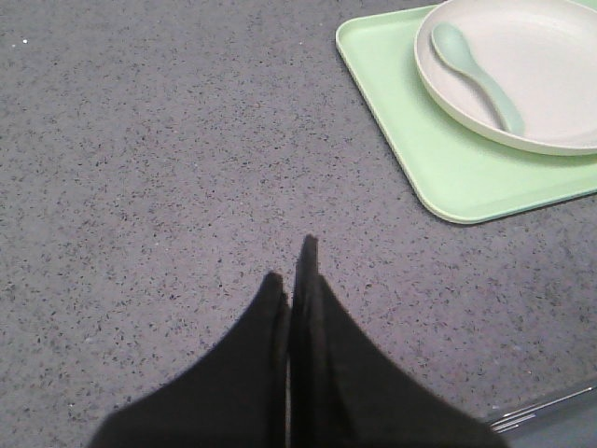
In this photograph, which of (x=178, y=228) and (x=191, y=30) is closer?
(x=178, y=228)

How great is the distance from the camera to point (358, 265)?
1.084ft

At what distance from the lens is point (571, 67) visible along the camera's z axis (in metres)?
0.453

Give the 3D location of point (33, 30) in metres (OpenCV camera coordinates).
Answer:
(-0.285, -0.185, 0.494)

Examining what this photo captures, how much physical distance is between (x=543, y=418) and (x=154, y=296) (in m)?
0.255

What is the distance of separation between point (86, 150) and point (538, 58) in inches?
17.22

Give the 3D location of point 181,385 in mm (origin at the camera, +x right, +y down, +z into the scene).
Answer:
(-17, 27, 68)

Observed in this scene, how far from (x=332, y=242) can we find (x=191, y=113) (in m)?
0.184

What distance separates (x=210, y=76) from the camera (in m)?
0.450

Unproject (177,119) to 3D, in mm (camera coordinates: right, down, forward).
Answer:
(-110, -75, 415)

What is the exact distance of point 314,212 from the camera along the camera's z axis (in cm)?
35.7

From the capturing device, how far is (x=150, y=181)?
374 millimetres

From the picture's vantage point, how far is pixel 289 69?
0.457m

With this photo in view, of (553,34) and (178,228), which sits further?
(553,34)

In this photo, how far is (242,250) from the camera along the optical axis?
0.337 metres

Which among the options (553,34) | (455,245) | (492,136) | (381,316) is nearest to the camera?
(381,316)

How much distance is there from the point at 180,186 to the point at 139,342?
0.127 m

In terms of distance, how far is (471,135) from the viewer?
0.400 meters

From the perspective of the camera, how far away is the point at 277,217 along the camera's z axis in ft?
1.162

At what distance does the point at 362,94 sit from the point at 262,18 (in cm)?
15.9

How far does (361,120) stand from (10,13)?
1.356ft

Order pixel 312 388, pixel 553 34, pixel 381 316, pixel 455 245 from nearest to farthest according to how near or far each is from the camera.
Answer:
pixel 312 388
pixel 381 316
pixel 455 245
pixel 553 34

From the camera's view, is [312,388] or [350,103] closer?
[312,388]
